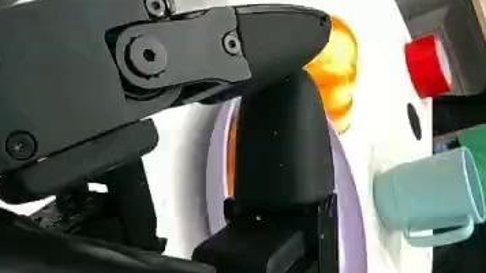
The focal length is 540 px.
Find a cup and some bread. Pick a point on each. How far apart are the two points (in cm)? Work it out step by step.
Cup: pixel (432, 194), depth ≈ 52.9 cm
Bread: pixel (337, 64), depth ≈ 44.5 cm
Gap across the image ≈ 15.3 cm
Depth gap = 52.9 − 44.5 = 8.4 cm
Straight-line distance = √(gap across the image² + depth gap²) = √(15.3² + 8.4²) = 17.5 cm
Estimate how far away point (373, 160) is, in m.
0.583
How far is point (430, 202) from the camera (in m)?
0.529
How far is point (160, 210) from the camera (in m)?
0.278
